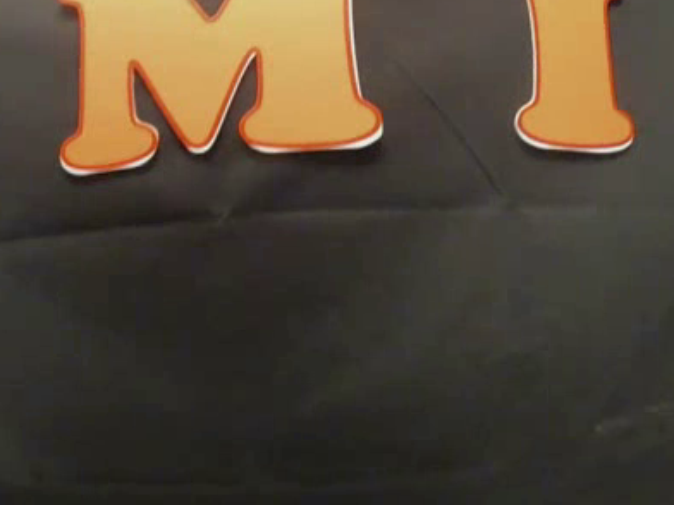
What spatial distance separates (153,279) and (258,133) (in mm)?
236

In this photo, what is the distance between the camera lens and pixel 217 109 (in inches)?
24.77

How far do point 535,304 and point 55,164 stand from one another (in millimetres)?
642

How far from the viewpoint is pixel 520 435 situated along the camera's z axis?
2.269ft

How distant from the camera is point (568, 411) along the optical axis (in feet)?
2.267

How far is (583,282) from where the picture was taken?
0.673 m

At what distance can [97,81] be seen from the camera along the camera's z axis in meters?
0.617

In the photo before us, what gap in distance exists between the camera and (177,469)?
0.678m

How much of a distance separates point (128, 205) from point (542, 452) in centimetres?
67.2

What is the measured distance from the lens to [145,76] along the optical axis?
24.39 inches

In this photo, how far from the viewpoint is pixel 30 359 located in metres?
0.658

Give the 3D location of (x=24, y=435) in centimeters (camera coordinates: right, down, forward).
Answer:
(-45.8, 28.1, 66.8)

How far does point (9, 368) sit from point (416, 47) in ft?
2.356

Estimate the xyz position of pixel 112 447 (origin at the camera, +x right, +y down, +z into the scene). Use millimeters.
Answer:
(-313, 295, 673)
